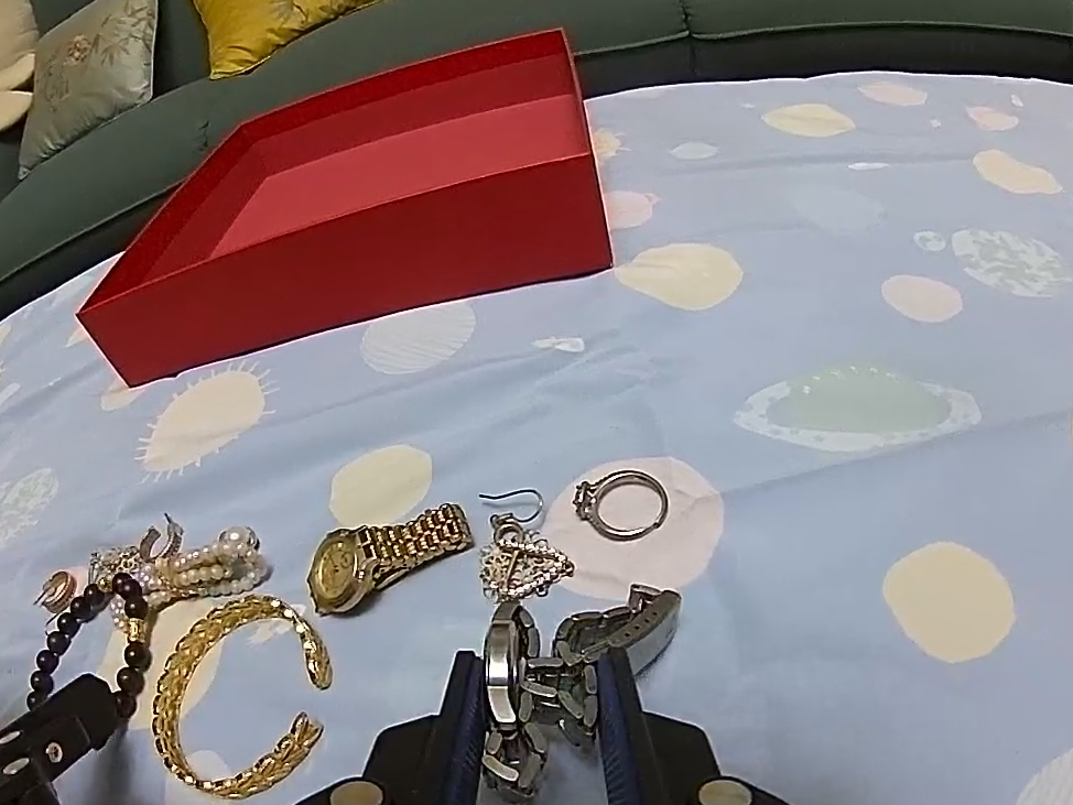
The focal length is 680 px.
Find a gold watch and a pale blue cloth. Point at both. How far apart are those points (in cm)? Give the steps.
Gold watch: pixel (357, 559), depth ≈ 17.5 cm
Pale blue cloth: pixel (1023, 486), depth ≈ 15.1 cm
Gap in the image plane ≈ 18.2 cm
Depth gap = 17.5 - 15.1 = 2.4 cm
Total distance = √(gap in the image plane² + depth gap²) = √(18.2² + 2.4²) = 18.4 cm
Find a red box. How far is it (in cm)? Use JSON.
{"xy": [357, 217], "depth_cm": 23.0}
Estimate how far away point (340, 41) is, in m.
0.841
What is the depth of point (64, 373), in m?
0.328
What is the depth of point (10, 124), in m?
1.029
